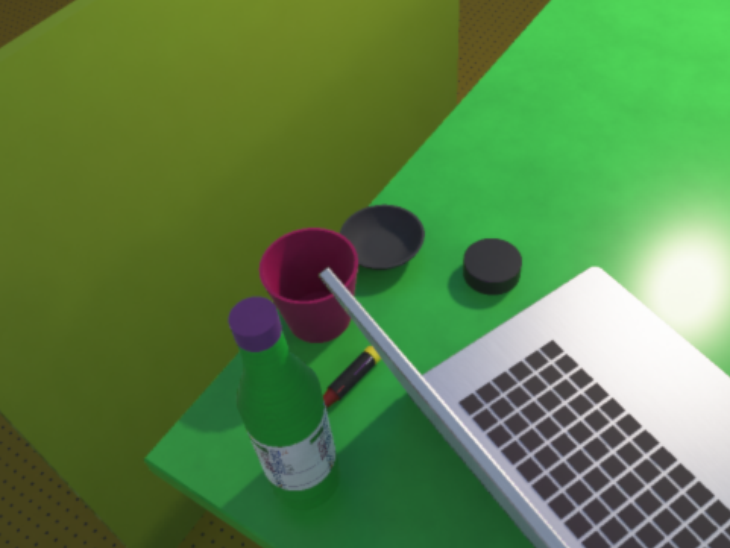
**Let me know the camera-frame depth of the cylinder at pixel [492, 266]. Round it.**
73 cm

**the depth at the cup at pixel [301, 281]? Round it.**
74 cm

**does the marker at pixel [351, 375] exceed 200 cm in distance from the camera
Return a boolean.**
False

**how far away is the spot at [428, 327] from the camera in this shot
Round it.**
72 cm

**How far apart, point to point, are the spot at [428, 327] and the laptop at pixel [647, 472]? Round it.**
24 cm

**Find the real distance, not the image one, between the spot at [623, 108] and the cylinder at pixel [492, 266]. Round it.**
32 cm

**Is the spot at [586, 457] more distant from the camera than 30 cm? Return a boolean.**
True

